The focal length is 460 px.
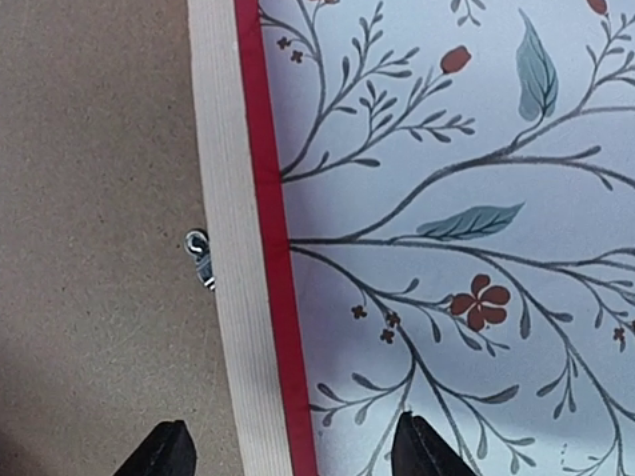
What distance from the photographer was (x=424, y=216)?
12.3 centimetres

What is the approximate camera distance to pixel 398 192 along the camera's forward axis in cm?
12.5

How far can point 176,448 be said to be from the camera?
0.089m

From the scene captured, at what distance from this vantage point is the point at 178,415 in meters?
0.139

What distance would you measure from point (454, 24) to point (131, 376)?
0.153 metres

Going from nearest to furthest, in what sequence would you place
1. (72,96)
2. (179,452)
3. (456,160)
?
(179,452)
(456,160)
(72,96)

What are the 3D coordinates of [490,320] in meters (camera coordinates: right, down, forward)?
(0.048, 0.023, 0.120)

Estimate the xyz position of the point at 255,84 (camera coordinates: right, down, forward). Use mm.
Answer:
(-18, -45, 127)

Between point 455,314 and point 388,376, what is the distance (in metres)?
0.026

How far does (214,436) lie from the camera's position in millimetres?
136

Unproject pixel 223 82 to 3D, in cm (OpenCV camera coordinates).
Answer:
(-2.6, -4.4, 12.2)

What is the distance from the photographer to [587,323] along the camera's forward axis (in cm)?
11.2

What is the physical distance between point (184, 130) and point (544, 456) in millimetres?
150

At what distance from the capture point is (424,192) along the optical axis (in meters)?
0.123

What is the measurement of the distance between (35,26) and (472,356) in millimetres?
206

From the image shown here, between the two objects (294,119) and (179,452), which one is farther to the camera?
(294,119)

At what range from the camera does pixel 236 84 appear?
0.121m

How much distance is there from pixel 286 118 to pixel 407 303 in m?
0.065

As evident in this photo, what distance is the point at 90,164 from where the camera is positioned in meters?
0.144

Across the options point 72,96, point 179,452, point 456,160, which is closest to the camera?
point 179,452

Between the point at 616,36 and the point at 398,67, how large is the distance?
0.069 metres
